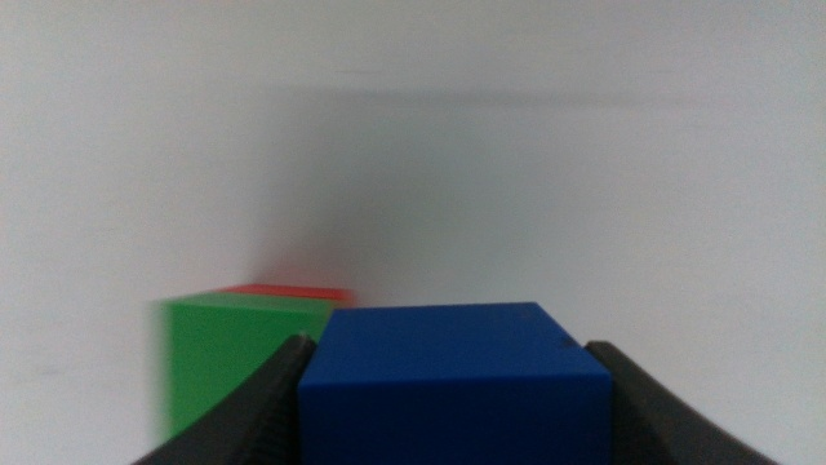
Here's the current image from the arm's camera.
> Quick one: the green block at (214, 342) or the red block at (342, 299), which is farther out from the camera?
red block
